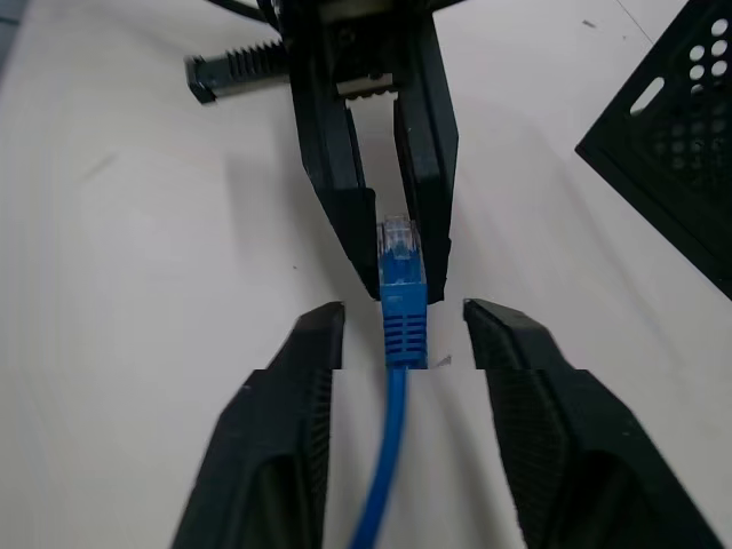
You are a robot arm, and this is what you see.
Give me the depth of pixel x=541, y=523.
=> About 68 mm.
How far is pixel x=558, y=510 away from pixel x=637, y=137?
=> About 198 mm.
Say whether pixel x=707, y=29 sits closer to the lens than pixel x=637, y=137 does. Reply YES or NO.
=> YES.
